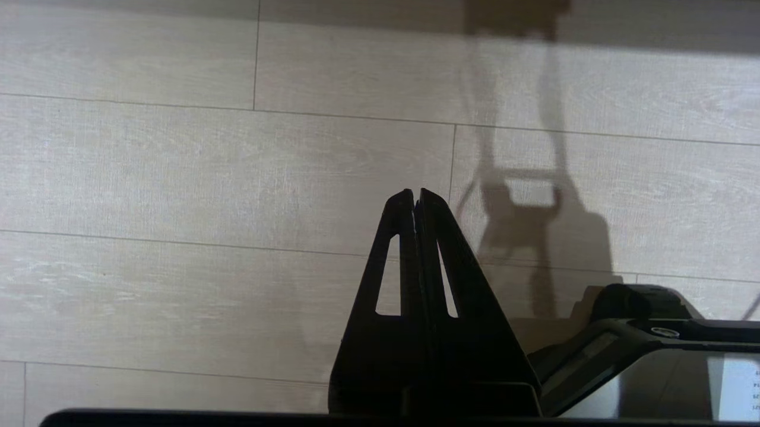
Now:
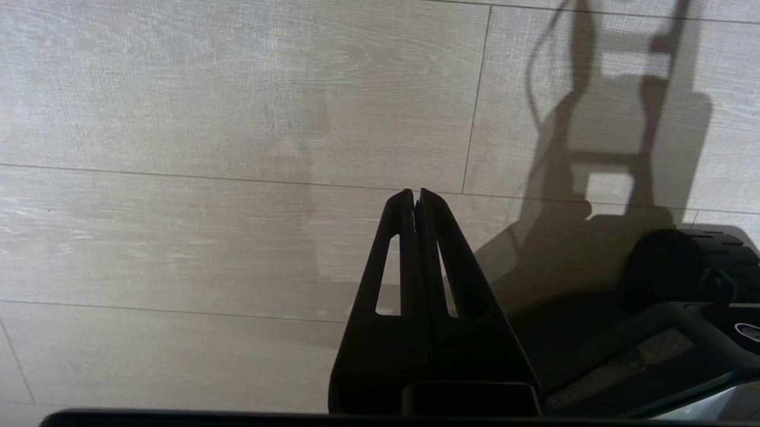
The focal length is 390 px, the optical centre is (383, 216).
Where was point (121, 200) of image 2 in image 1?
[167, 265]
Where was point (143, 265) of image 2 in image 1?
[171, 325]
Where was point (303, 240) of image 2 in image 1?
[313, 301]
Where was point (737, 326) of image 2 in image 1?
[653, 329]
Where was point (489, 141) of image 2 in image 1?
[462, 218]
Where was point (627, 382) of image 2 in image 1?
[576, 375]
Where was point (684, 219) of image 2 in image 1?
[627, 281]
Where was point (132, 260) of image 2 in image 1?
[163, 320]
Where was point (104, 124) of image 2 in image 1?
[169, 204]
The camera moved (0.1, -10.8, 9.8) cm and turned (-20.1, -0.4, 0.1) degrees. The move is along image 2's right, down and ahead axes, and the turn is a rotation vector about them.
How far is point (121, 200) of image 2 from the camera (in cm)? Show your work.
In image 1: (167, 265)
Lens distortion: small
Without the rotation = (167, 265) rotated by (20.1, 0.4, -0.1) degrees = (167, 127)
Disparity in y = 127 - 200 = -73 px
Pixels from centre = 127 - 216 = -89 px
Depth = (focal length * move down - pixels from centre * move ahead) / disparity = (390 * (-10.8) - (-89) * 9.8) / (-73) = (-4212 - (-872.2)) / (-73) = -3339.8 / (-73) = 45.8 cm
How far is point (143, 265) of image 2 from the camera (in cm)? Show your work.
In image 1: (171, 325)
Lens distortion: small
Without the rotation = (171, 325) rotated by (20.1, 0.4, -0.1) degrees = (182, 186)
Disparity in y = 186 - 265 = -79 px
Pixels from centre = 186 - 216 = -30 px
Depth = (focal length * move down - pixels from centre * move ahead) / disparity = (390 * (-10.8) - (-30) * 9.8) / (-79) = (-4212 - (-294)) / (-79) = -3918 / (-79) = 49.6 cm
